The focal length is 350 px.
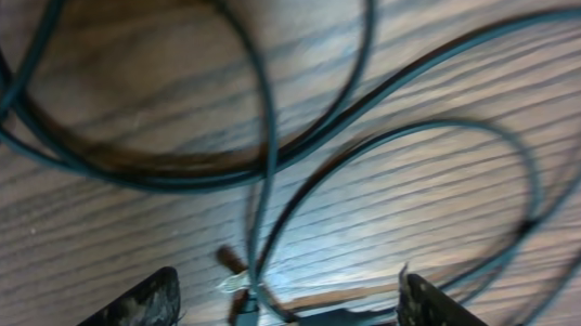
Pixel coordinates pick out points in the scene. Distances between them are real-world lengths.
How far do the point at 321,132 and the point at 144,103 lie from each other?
0.206 feet

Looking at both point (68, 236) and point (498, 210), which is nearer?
point (68, 236)

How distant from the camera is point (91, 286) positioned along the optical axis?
15.0 centimetres

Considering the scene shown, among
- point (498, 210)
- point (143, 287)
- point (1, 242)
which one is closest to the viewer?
point (143, 287)

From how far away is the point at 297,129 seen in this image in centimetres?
13.1

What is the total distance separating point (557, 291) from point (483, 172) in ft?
0.34

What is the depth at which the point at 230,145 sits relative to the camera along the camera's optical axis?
0.13 meters

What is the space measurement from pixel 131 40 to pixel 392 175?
0.11m

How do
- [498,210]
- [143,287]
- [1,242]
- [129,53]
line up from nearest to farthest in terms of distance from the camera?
1. [143,287]
2. [129,53]
3. [1,242]
4. [498,210]

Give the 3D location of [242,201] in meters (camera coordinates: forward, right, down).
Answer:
(0.141, -0.019, 0.016)

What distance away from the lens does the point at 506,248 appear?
172mm

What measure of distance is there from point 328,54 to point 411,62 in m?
0.03

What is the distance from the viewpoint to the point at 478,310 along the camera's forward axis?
19.0 cm

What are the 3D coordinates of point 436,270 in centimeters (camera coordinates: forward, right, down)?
(17.2, 7.2, 5.3)

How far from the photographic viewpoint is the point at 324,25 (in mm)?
116

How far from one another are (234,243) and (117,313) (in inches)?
3.28

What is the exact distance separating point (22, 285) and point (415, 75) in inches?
6.99

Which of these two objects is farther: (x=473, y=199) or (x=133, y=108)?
(x=473, y=199)

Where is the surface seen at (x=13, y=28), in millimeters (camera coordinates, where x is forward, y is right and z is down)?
(106, -83, -40)

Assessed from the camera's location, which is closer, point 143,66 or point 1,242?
point 143,66

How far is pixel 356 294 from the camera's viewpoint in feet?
0.56

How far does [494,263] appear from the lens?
17.3cm

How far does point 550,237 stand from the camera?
6.80 inches
